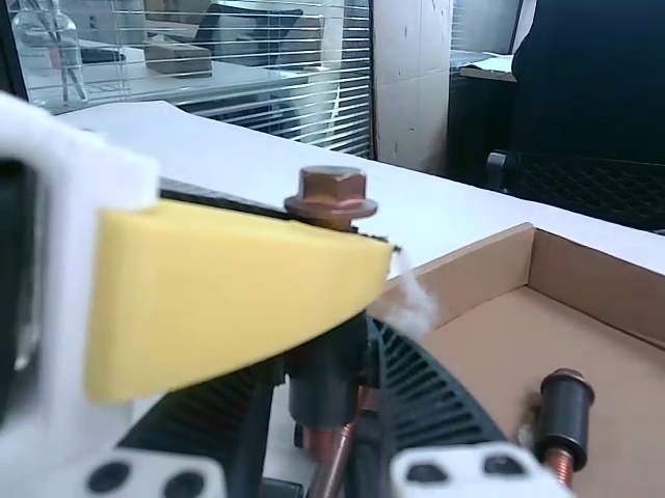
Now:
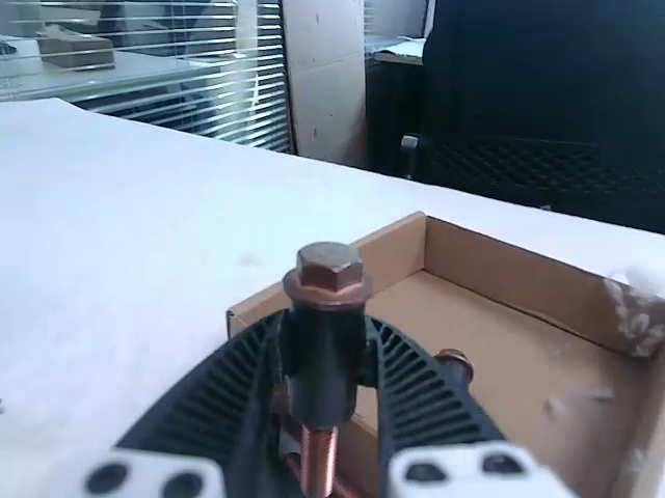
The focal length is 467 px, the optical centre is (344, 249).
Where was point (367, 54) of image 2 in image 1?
[452, 69]
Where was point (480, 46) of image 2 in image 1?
[582, 59]
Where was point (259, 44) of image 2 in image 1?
[343, 56]
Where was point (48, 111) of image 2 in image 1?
[151, 112]
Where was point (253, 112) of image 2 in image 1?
[332, 123]
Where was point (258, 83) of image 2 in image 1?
[339, 95]
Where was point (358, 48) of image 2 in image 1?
[444, 62]
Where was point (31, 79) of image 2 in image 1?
[137, 83]
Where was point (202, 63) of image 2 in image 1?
[291, 74]
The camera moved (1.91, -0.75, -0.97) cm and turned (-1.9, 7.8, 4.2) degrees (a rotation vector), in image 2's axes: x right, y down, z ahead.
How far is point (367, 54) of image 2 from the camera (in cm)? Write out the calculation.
Match in image 1: (452, 69)
Lens distortion: small
Without the rotation = (452, 69) rotated by (1.9, -7.8, -4.2) degrees = (374, 50)
Disparity in x = 374 - 367 = 7 px, too small to triangulate
Depth: about 131.0 cm
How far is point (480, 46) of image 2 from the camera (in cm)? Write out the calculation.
Match in image 1: (582, 59)
Lens distortion: small
Without the rotation = (582, 59) rotated by (1.9, -7.8, -4.2) degrees = (495, 38)
Disparity in x = 495 - 480 = 15 px
Pixels from centre = 495 - 344 = 151 px
Depth = (focal length * move right - pixels from centre * move ahead) / disparity = (467 * 1.91 - 151 * (-0.97)) / 15 = (891.97 - (-146.47)) / 15 = 1038.44 / 15 = 69.2 cm
